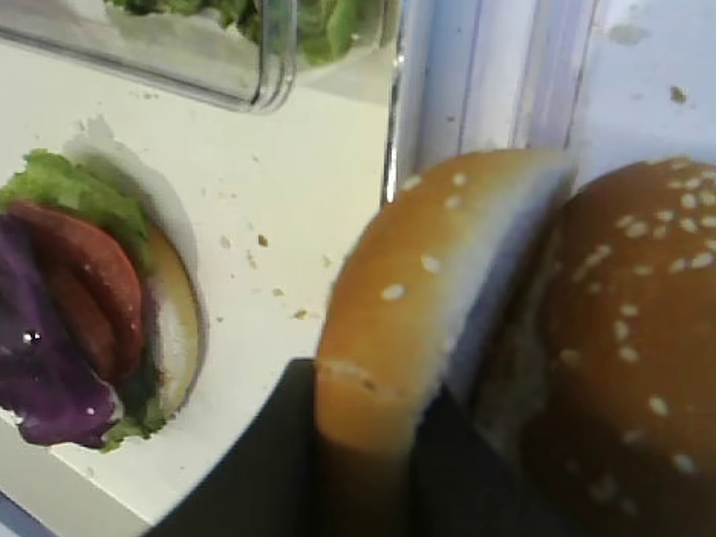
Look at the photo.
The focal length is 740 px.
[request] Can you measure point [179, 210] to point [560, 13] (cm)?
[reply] 14.7 centimeters
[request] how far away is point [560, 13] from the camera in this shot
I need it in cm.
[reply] 16.2 centimeters
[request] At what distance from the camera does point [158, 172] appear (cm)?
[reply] 25.6 centimeters
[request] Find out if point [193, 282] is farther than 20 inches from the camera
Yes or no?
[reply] no
